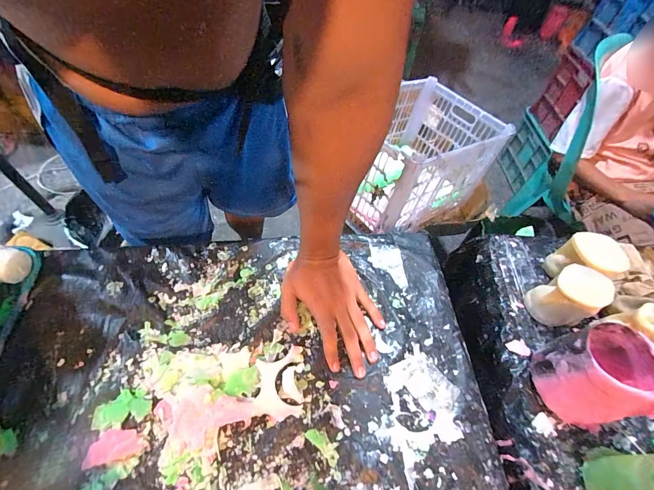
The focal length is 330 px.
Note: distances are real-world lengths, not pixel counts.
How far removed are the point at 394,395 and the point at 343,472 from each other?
0.105 metres

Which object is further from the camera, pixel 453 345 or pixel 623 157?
pixel 623 157

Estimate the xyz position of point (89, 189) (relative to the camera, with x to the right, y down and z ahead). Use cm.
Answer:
(-39.4, -9.2, 54.1)

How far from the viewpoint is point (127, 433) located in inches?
15.08

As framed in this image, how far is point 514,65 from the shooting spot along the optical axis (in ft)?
6.937

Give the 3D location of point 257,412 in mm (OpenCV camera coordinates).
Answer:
(-84, 201, 390)

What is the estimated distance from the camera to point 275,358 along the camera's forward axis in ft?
1.428

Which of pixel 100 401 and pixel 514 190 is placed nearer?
pixel 100 401

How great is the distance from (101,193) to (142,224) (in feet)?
0.258

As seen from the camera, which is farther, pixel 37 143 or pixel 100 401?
pixel 37 143

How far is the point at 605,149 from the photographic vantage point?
0.946m

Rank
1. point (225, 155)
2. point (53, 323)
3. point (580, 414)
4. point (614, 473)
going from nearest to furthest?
1. point (614, 473)
2. point (580, 414)
3. point (53, 323)
4. point (225, 155)

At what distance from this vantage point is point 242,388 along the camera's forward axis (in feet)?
1.338

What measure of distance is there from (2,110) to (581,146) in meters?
2.288

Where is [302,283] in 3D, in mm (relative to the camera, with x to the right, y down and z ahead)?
(-33, 53, 451)

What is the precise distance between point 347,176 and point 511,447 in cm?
39.7

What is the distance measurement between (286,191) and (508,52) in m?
2.246

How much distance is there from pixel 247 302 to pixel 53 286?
27.5 centimetres

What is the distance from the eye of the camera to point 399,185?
66.1 centimetres

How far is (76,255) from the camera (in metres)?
0.500

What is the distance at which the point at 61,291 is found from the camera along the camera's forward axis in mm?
461

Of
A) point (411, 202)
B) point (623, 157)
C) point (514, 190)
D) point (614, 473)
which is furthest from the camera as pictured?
point (514, 190)

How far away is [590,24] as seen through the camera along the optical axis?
1092mm
